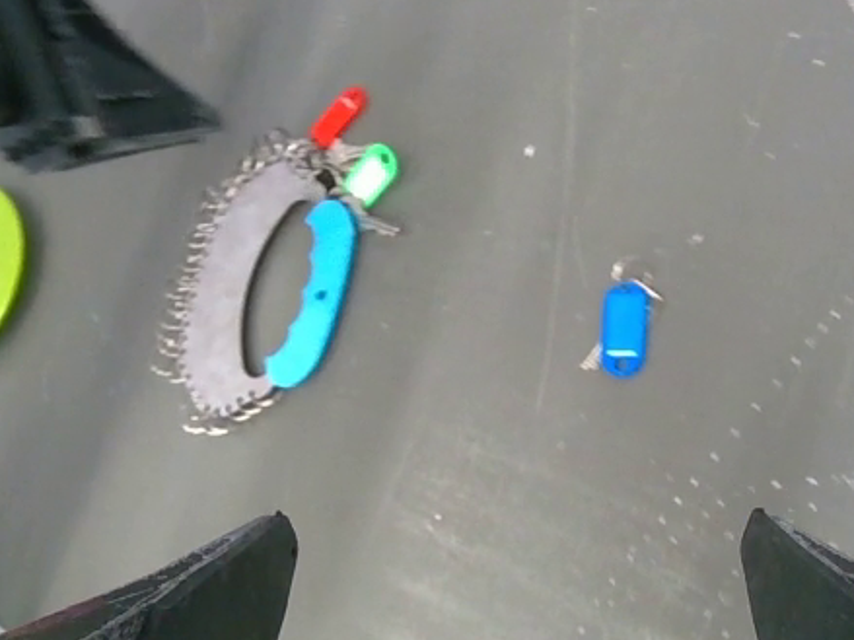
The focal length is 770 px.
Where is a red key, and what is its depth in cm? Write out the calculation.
Location: (349, 106)
Endpoints: (315, 142), (362, 90)
Size in the image = sqrt((362 - 315)^2 + (142 - 90)^2) = 70 px
Physical size: about 4.5 cm
Depth = focal length * physical size / size in the image = 770 * 4.5 / 70 = 49.5 cm
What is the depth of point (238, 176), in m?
0.51
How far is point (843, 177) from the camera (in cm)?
36.6
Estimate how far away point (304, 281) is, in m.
0.48
